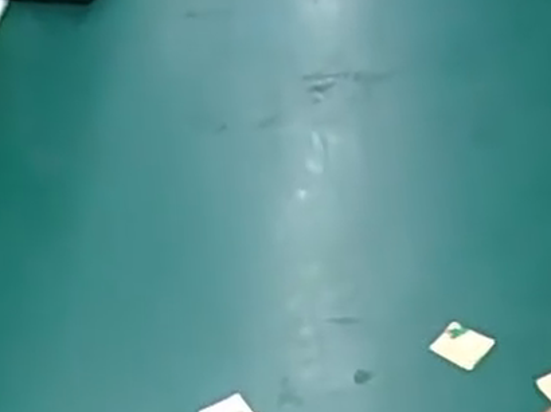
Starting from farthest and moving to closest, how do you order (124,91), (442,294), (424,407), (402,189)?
(124,91) → (402,189) → (442,294) → (424,407)

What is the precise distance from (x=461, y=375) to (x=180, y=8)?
0.256m

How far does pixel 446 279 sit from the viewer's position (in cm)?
36.4

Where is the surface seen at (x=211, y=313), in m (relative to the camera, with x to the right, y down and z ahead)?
(-0.022, 0.037, 0.358)

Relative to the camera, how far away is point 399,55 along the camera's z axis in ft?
1.546

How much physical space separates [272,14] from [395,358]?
0.227 metres

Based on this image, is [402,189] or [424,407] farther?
[402,189]

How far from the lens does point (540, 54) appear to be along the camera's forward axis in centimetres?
46.5

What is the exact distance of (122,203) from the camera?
15.95 inches

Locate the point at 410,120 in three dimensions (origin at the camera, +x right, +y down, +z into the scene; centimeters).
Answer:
(5.5, -3.5, 43.8)

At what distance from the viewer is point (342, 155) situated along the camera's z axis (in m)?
0.422

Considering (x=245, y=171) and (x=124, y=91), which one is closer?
(x=245, y=171)

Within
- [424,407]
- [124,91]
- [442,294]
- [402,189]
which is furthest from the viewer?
[124,91]

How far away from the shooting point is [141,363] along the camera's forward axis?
13.46 inches

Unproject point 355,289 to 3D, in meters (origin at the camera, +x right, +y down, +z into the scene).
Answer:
(0.027, 0.029, 0.362)

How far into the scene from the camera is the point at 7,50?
51.7 centimetres

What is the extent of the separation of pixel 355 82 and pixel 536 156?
0.292ft

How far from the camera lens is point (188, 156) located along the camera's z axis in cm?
43.2

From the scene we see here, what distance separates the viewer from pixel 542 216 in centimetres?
38.8

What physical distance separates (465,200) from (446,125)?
0.151 feet

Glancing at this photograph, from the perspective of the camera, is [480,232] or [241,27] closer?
[480,232]

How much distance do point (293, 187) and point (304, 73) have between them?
0.079 m

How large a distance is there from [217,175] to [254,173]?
0.015 meters
